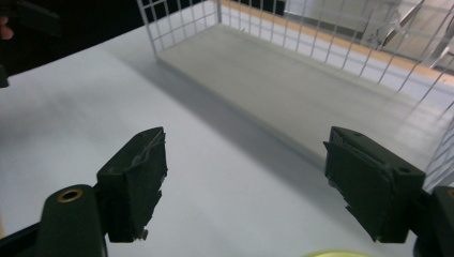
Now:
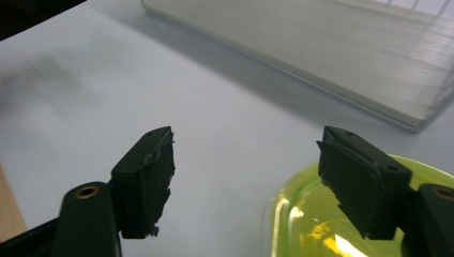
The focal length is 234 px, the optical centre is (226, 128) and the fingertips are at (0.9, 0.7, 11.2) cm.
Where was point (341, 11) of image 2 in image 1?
[336, 84]
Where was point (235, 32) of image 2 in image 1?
[237, 94]
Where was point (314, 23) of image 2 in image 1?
[311, 93]
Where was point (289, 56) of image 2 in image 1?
[286, 125]
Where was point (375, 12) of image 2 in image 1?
[366, 90]
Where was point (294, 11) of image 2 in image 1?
[294, 79]
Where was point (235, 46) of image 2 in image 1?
[236, 108]
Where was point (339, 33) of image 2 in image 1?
[334, 107]
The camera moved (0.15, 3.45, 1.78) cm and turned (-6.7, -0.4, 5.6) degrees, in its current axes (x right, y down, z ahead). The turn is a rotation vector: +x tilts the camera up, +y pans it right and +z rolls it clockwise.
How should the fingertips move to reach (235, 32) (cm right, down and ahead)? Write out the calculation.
Same point in image 1: (237, 94)
Lens distortion: small
Corrected for the turn = (237, 94) rotated by (6.7, 0.4, -5.6) degrees = (234, 64)
Parallax in y = 64 - 32 = 32 px
Pixels from centre = 64 - 128 = -64 px
Depth = (focal length * move down - pixels from centre * move ahead) / parallax = (234 * 3.45 - (-64) * 1.78) / 32 = (807.3 - (-113.92)) / 32 = 921.22 / 32 = 28.8 cm
Right of the camera = (x - centre x) * depth / focal length = (235 - 226) * 28.8 / 234 = 1.1 cm
Down from the camera = (y - centre y) * depth / focal length = (32 - 128) * 28.8 / 234 = -11.8 cm
Offset = (right, down, depth) - fingertips = (1.1, -11.8, 28.8) - (0.9, 0.7, 11.2) = (0.2, -12.5, 17.6) cm
Between the fingers? no
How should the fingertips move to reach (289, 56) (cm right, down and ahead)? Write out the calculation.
Same point in image 1: (286, 125)
Lens distortion: small
Corrected for the turn = (286, 125) rotated by (6.7, 0.4, -5.6) degrees = (286, 91)
Parallax in y = 91 - 56 = 35 px
Pixels from centre = 91 - 128 = -37 px
Depth = (focal length * move down - pixels from centre * move ahead) / parallax = (234 * 3.45 - (-37) * 1.78) / 35 = (807.3 - (-65.86)) / 35 = 873.16 / 35 = 24.9 cm
Right of the camera = (x - centre x) * depth / focal length = (289 - 226) * 24.9 / 234 = 6.7 cm
Down from the camera = (y - centre y) * depth / focal length = (56 - 128) * 24.9 / 234 = -7.7 cm
Offset = (right, down, depth) - fingertips = (6.7, -7.7, 24.9) - (0.9, 0.7, 11.2) = (5.8, -8.4, 13.7) cm
Between the fingers? no
